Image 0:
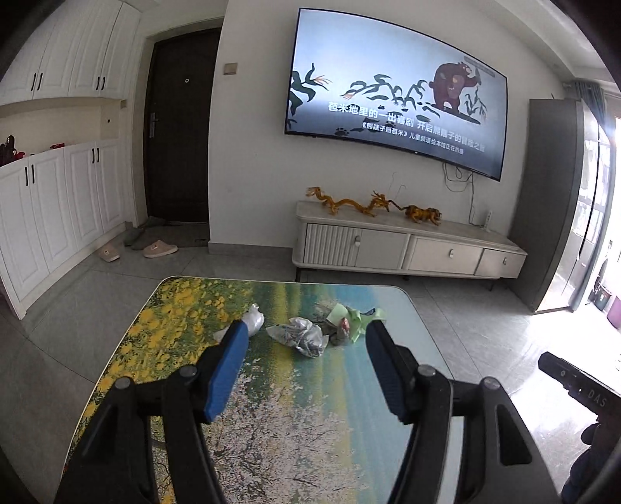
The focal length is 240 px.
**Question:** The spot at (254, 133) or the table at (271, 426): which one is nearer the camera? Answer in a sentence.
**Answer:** I'd say the table at (271, 426).

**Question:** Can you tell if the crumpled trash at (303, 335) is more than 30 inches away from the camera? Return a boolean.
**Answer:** False

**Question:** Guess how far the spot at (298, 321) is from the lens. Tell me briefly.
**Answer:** About 14.1 inches.

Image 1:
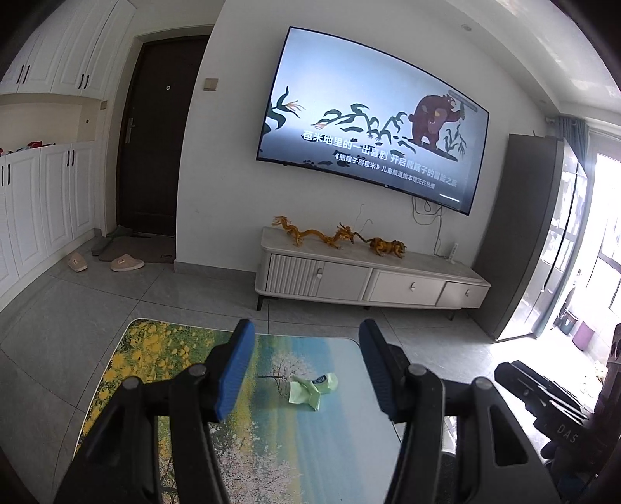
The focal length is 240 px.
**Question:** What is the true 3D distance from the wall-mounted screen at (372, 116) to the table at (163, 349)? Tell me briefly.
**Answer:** Looks like 56.8 inches.

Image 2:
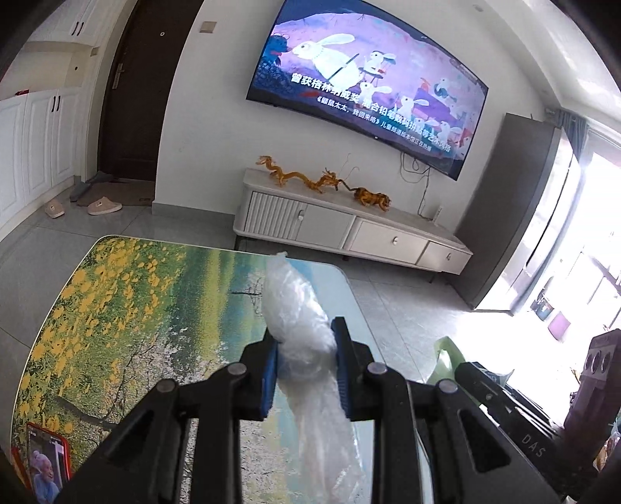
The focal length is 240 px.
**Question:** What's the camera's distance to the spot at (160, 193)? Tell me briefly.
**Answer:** Depth: 51.1 inches.

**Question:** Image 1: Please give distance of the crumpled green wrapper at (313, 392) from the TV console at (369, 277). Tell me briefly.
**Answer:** roughly 40.9 inches

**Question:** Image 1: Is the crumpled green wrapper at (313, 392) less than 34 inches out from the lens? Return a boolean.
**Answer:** True

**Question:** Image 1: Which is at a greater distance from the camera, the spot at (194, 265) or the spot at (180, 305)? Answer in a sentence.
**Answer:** The spot at (194, 265), it's more distant.

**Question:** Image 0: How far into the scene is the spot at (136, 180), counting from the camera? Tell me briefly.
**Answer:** About 69.0 inches from the camera.

